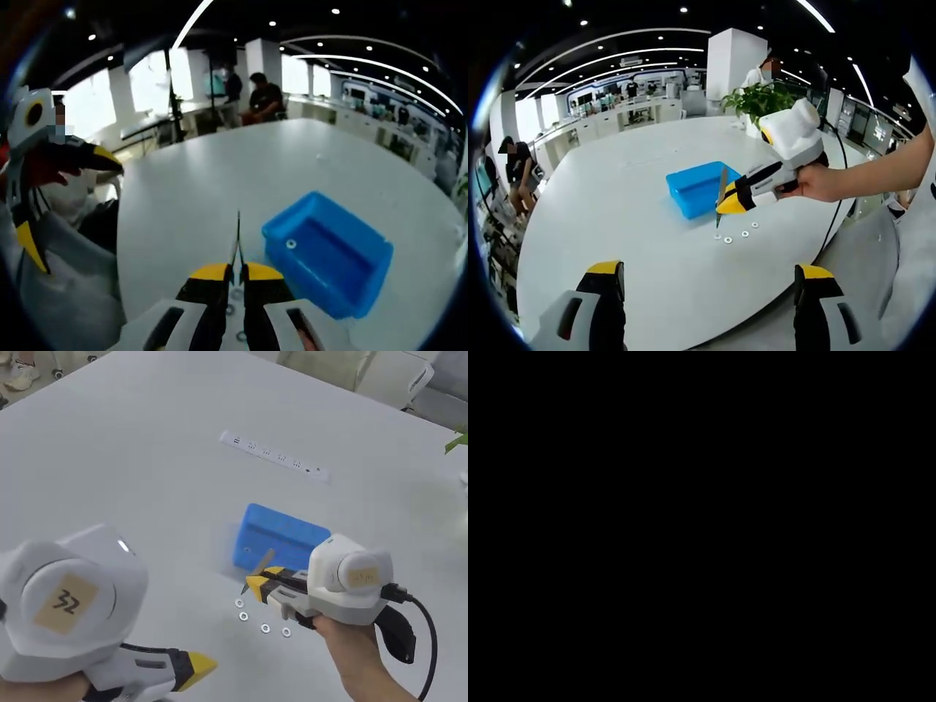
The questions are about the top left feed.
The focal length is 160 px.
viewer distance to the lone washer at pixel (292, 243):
212 mm
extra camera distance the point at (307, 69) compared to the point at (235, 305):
3565 mm
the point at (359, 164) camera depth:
402 mm
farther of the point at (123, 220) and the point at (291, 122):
The point at (291, 122)
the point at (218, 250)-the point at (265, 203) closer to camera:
The point at (218, 250)
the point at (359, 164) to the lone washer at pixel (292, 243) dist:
417 mm
